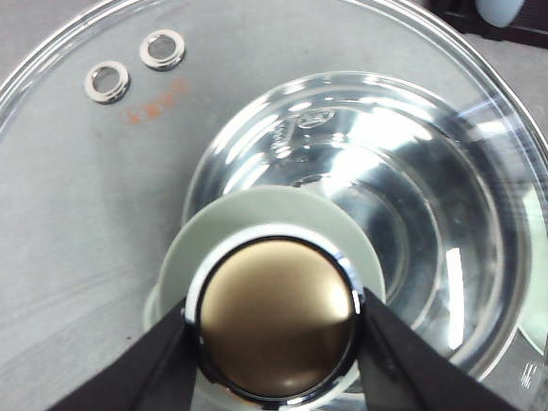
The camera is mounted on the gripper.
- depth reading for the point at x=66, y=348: 400mm
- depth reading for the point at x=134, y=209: 431mm
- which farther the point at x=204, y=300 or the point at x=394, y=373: The point at x=204, y=300
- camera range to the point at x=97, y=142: 444mm
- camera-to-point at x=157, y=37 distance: 473mm
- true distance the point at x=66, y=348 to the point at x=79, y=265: 75mm
